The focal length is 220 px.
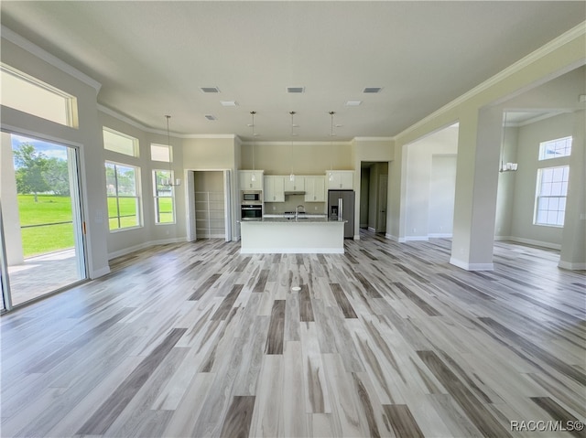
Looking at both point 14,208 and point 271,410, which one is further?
point 14,208

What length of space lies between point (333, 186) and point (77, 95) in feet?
22.5

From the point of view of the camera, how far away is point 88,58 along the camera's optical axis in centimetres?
340

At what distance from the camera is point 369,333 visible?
2484 millimetres

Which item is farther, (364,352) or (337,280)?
(337,280)

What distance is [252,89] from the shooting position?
14.2ft

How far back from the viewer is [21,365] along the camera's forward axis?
78.7 inches

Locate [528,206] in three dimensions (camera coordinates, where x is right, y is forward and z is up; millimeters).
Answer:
(7664, 7281, 417)

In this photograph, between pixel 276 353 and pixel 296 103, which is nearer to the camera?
pixel 276 353

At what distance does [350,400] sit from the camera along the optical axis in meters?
1.64

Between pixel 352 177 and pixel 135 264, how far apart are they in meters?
7.03

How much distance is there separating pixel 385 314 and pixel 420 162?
21.7 ft

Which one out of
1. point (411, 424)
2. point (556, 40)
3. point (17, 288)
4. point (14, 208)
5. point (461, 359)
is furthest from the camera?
point (14, 208)

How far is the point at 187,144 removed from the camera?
761 cm

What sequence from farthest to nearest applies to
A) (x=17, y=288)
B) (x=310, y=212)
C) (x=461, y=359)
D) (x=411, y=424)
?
(x=310, y=212)
(x=17, y=288)
(x=461, y=359)
(x=411, y=424)

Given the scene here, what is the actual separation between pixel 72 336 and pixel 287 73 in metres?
4.57

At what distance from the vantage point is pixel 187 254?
235 inches

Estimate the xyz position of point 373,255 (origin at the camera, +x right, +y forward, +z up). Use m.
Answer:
(2.12, 5.91, -0.97)

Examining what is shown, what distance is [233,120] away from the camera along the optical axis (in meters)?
6.14

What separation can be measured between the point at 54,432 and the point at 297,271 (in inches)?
142

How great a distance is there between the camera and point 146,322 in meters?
2.71

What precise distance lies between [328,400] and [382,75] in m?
4.53

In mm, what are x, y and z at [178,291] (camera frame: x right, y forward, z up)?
(-1857, 3619, -1169)
